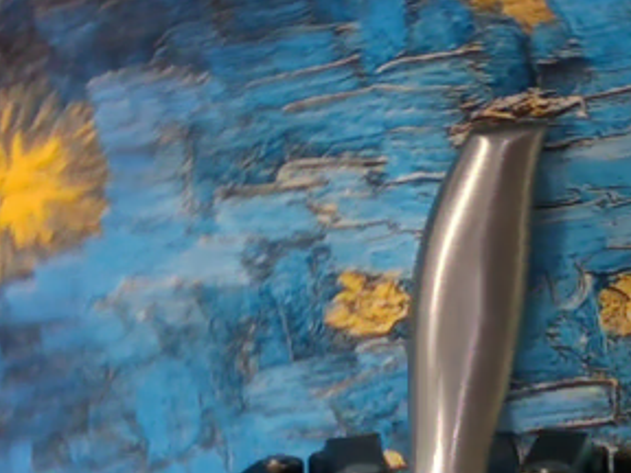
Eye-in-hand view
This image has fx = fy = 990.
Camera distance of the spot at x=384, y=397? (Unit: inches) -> 11.8 inches
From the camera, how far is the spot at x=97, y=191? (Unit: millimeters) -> 308 millimeters
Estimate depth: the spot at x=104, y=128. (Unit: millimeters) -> 305 millimeters
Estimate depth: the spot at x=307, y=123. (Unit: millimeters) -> 293 millimeters
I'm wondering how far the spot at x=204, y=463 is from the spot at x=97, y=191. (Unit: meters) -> 0.088 meters
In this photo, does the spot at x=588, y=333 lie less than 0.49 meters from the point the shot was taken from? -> yes
